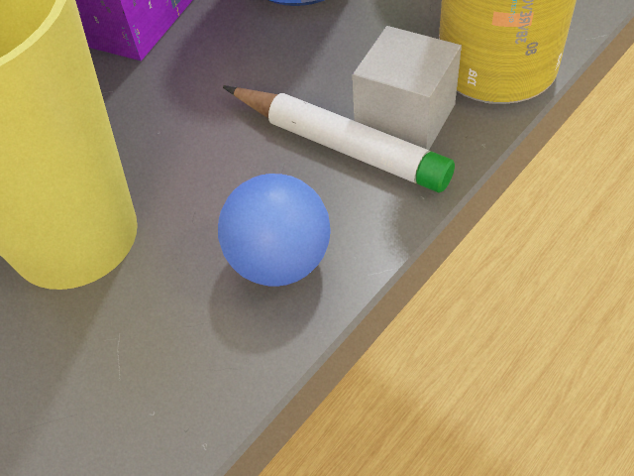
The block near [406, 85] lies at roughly 273mm from the camera.
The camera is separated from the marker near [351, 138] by 287mm.
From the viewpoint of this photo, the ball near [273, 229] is 234mm away.
